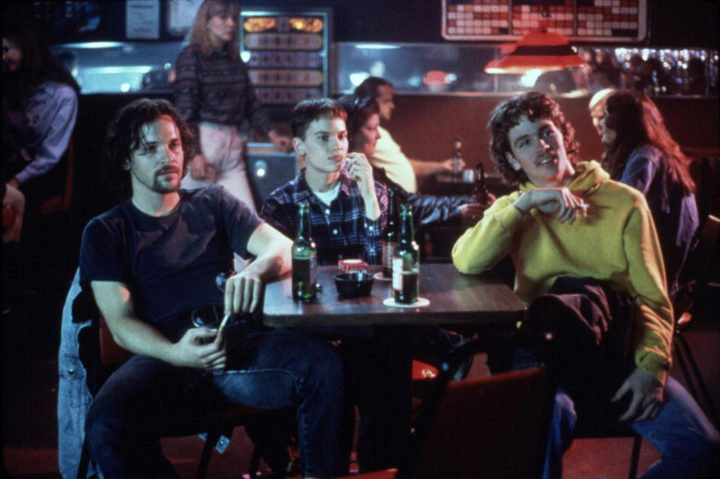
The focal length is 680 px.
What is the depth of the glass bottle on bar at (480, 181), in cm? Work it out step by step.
Edges: (477, 162), (485, 206)
Actual span ≈ 22.5 cm
Apparent span = √((485 − 477)² + (206 − 162)²) = 45 px
Depth = focal length × actual span / apparent span = 680 × 22.5 / 45 = 340.0 cm
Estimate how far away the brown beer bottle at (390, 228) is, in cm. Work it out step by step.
Edges: (393, 191), (384, 277)
Actual span ≈ 28.7 cm
Apparent span = √((393 − 384)² + (277 − 191)²) = 86 px
Depth = focal length × actual span / apparent span = 680 × 28.7 / 86 = 226.9 cm
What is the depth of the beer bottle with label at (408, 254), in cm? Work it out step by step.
Edges: (408, 204), (404, 304)
Actual span ≈ 26.5 cm
Apparent span = √((408 − 404)² + (304 − 204)²) = 100 px
Depth = focal length × actual span / apparent span = 680 × 26.5 / 100 = 180.2 cm
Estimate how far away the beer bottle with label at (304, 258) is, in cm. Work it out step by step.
Edges: (305, 201), (304, 302)
Actual span ≈ 27.8 cm
Apparent span = √((305 − 304)² + (302 − 201)²) = 101 px
Depth = focal length × actual span / apparent span = 680 × 27.8 / 101 = 187.2 cm
